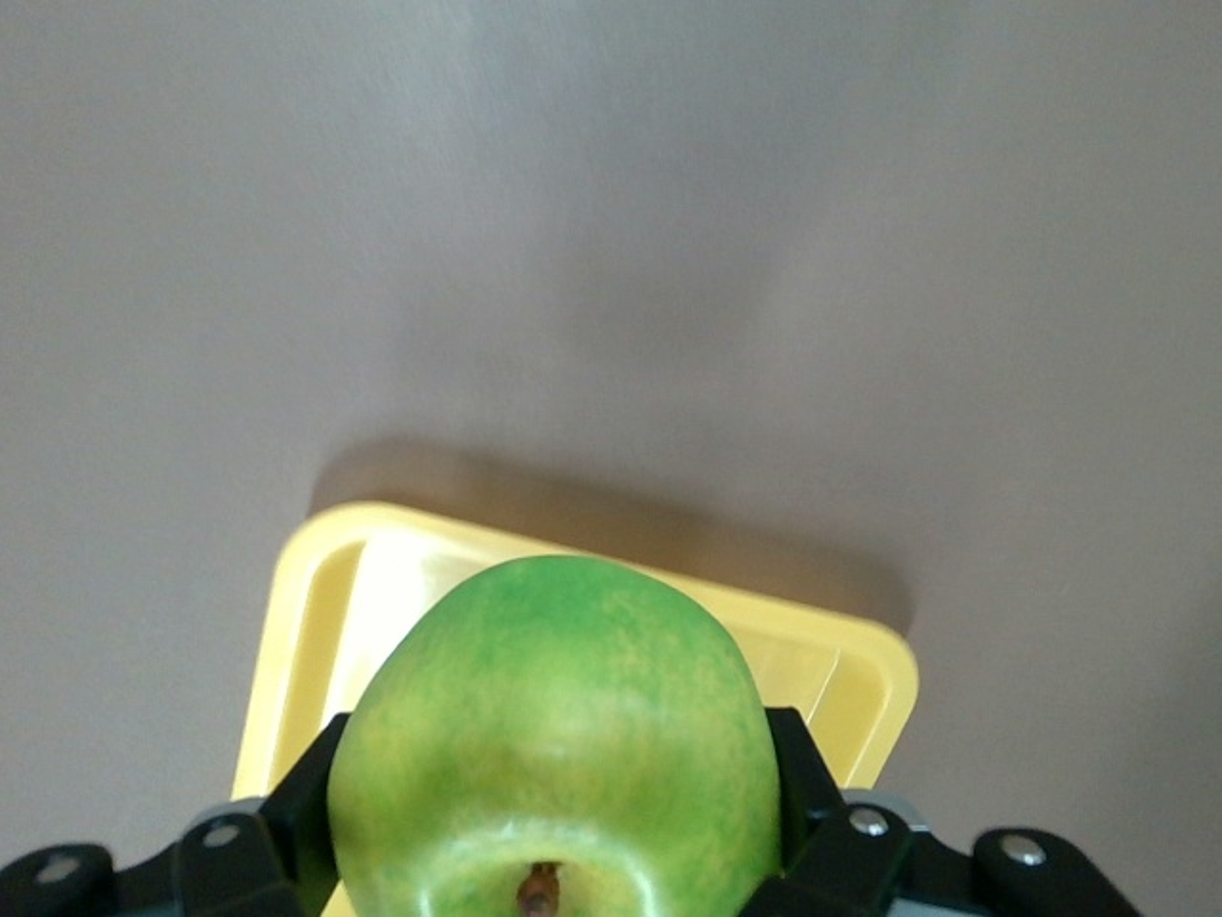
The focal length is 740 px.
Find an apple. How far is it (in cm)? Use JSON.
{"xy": [558, 746], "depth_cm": 11.1}
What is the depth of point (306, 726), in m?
0.30
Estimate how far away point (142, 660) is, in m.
0.30
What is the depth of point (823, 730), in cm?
33.7
